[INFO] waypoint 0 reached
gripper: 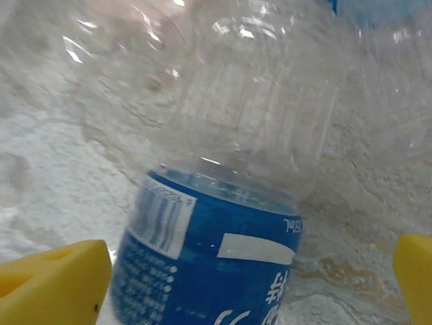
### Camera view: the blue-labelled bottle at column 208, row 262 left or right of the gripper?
left

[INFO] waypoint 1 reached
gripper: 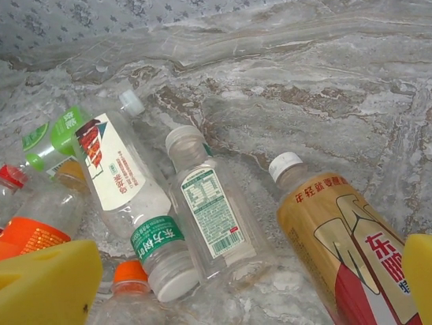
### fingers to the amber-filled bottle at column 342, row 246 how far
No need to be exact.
12 cm

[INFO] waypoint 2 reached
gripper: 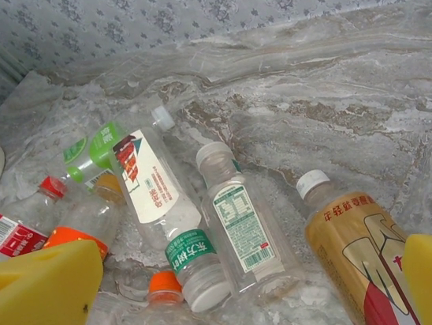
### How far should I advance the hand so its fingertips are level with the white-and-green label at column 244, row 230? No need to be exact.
12 cm

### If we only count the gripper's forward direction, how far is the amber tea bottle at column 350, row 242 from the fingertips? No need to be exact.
9 cm

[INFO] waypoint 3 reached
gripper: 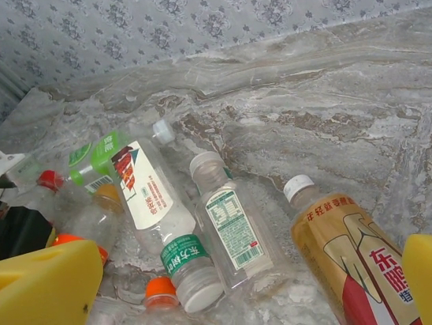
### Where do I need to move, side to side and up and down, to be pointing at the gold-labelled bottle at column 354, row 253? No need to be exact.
7 cm to the right / 10 cm down

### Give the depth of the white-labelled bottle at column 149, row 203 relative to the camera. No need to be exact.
31 cm

